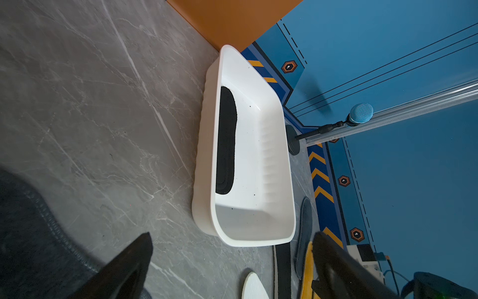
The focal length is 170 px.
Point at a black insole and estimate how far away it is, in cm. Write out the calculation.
Position in the image: (228, 112)
Endpoints: (223, 194), (229, 90)
Size in pixels = sqrt((229 - 223)**2 + (194 - 90)**2) = 104 px
Actual size ~ 22.9 cm
Distance from the camera = focal length * actual size / size in pixels = 170 * 22.9 / 104 = 37.4 cm
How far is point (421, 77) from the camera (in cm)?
52.7
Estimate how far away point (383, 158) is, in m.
0.658
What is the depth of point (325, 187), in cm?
76.0
